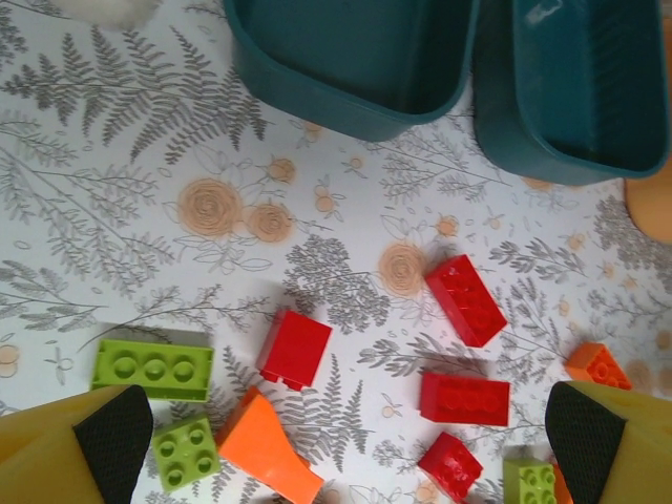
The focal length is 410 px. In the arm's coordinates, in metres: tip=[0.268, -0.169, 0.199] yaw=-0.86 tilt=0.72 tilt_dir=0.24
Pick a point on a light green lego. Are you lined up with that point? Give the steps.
Light green lego: at (528, 477)
Where the gripper would land if it went straight down: (241, 354)
Offset right in the image: about 0.209 m
Offset up in the image: about -0.096 m
Image right, in the arm's axes = (cos(yaw), sin(yaw)) = (cos(-0.86), sin(-0.86)) = (0.652, -0.758)
Image up, in the arm's axes = (-sin(yaw), cos(yaw)) = (0.758, 0.652)
Move = offset right * image right + offset up * image up = 0.209 * (0.652, -0.758) + (-0.096) * (0.758, 0.652) = (0.064, -0.221) m
Goal = tip + move = (0.268, -0.169) + (0.064, -0.221) = (0.332, -0.390) m
Distance to move = sqrt(0.064^2 + (-0.221)^2) = 0.230 m
Lined up (within 0.02 m)? 0.230 >= 0.02, so no
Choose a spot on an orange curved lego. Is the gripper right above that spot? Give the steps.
Orange curved lego: at (253, 441)
Where the gripper would land if it went straight down: (241, 354)
Offset right in the image: about 0.004 m
Offset up in the image: about -0.047 m
Image right, in the arm's axes = (cos(yaw), sin(yaw)) = (cos(-0.86), sin(-0.86)) = (0.652, -0.758)
Image up, in the arm's axes = (-sin(yaw), cos(yaw)) = (0.758, 0.652)
Move = offset right * image right + offset up * image up = 0.004 * (0.652, -0.758) + (-0.047) * (0.758, 0.652) = (-0.033, -0.034) m
Goal = tip + move = (0.268, -0.169) + (-0.033, -0.034) = (0.235, -0.203) m
Distance to move = sqrt((-0.033)^2 + (-0.034)^2) = 0.047 m
Lined up (within 0.02 m)? 0.047 >= 0.02, so no
